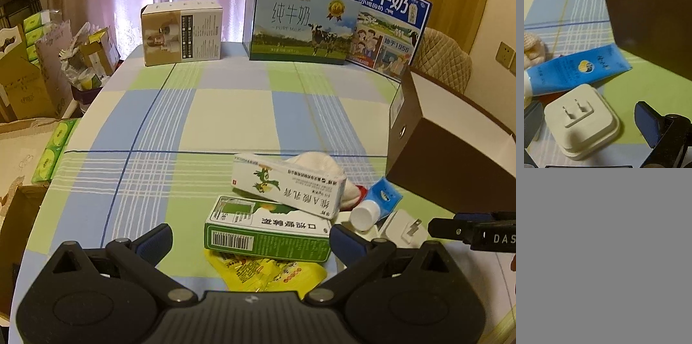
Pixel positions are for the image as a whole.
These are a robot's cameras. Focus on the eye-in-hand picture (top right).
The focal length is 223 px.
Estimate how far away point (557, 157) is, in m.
0.209
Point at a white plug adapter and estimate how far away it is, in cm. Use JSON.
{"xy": [581, 121], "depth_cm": 19.9}
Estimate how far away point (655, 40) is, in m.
0.221
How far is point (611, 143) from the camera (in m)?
0.207
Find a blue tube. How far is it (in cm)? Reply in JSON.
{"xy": [571, 74], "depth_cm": 24.5}
